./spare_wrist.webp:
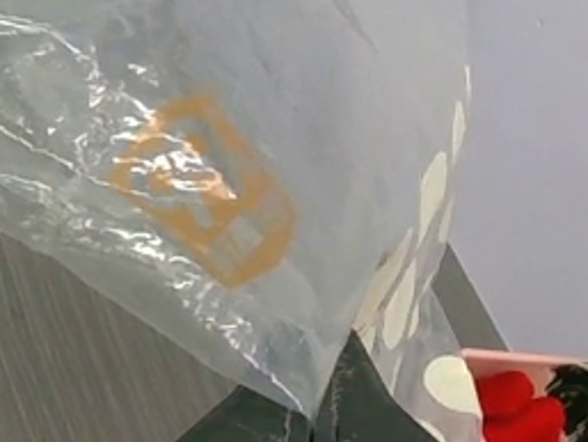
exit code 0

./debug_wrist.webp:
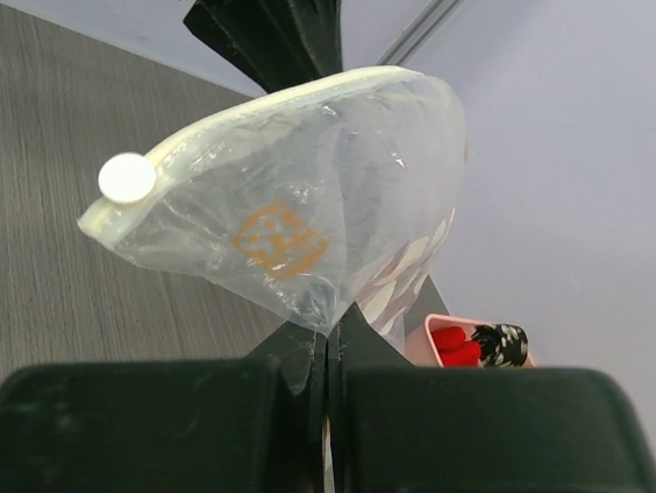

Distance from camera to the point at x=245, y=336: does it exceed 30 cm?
Yes
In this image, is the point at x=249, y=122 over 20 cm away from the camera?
No
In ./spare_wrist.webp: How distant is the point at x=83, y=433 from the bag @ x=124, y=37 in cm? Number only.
34.5
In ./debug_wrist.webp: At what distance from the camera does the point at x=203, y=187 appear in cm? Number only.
11.4
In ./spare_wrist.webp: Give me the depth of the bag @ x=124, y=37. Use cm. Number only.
11.9
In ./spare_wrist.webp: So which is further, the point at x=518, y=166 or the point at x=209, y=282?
point at x=518, y=166
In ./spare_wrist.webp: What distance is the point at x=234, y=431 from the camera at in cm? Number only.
9.8
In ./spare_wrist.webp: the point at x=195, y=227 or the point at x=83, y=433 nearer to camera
point at x=195, y=227
